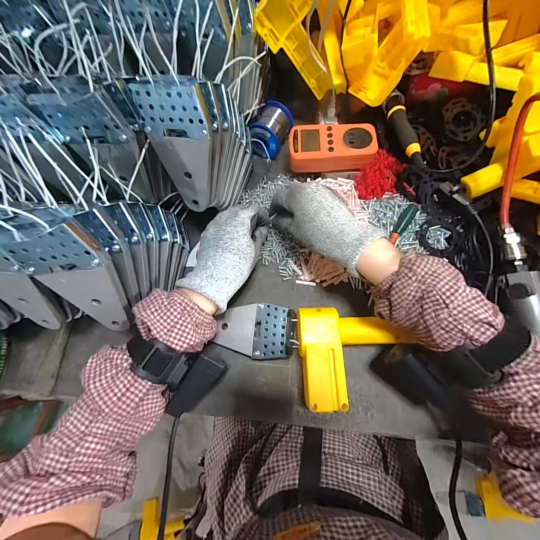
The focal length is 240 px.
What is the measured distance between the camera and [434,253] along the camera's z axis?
33.3 centimetres

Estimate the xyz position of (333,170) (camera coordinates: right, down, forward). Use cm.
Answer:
(9.9, -15.5, 37.0)

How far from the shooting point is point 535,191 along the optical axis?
0.303 m

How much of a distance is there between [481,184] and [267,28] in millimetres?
361

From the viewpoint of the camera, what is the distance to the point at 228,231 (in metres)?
0.274

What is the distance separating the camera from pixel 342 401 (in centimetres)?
25.8

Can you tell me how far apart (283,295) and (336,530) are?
9.97 inches

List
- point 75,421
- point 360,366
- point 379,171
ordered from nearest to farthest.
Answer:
point 75,421 < point 360,366 < point 379,171

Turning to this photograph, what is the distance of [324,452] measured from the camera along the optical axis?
397mm

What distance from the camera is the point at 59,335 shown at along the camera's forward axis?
33.4 cm

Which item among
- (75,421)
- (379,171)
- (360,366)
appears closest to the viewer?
(75,421)

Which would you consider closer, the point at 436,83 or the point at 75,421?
the point at 75,421

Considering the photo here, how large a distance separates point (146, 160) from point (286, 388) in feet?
1.058

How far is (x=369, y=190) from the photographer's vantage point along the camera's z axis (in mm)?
357

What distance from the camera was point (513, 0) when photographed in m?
0.320

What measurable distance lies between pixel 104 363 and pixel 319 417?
24.9 cm

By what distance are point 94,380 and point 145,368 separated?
0.139 ft

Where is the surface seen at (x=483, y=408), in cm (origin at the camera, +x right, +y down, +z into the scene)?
(19.3, 12.5, 21.3)

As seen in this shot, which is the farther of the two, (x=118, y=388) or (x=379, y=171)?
(x=379, y=171)

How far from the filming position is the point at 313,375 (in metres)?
0.265

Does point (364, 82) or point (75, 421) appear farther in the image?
point (364, 82)

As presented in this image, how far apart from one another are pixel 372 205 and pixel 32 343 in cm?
54.7

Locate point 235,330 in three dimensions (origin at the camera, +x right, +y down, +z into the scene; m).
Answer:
(-0.046, 0.080, 0.316)
